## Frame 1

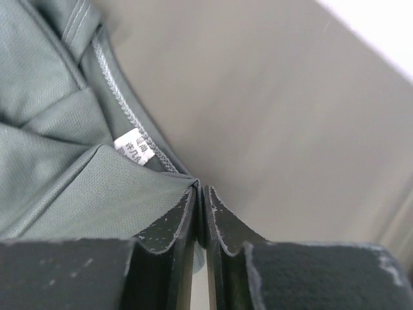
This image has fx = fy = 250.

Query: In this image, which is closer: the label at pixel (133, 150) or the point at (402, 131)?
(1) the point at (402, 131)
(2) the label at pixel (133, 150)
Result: 2
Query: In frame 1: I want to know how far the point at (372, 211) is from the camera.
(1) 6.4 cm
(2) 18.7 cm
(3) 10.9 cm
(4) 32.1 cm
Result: 2
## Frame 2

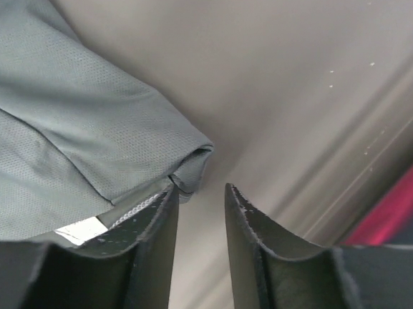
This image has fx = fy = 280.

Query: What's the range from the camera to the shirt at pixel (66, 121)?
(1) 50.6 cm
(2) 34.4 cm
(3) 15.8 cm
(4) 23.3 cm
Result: 3
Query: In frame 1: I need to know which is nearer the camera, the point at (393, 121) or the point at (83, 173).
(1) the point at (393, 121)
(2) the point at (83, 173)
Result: 2
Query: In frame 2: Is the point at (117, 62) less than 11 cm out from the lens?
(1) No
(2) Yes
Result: 1
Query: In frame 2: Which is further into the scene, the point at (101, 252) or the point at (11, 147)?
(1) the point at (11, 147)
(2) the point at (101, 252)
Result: 1
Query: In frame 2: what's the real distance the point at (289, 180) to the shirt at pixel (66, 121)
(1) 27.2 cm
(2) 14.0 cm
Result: 2
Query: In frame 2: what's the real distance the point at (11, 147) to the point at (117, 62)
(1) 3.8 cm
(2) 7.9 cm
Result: 2
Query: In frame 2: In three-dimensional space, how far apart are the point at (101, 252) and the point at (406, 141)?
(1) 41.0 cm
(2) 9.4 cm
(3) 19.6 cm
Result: 3
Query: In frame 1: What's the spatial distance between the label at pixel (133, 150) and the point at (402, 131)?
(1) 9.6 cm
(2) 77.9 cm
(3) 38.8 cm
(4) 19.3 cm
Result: 4
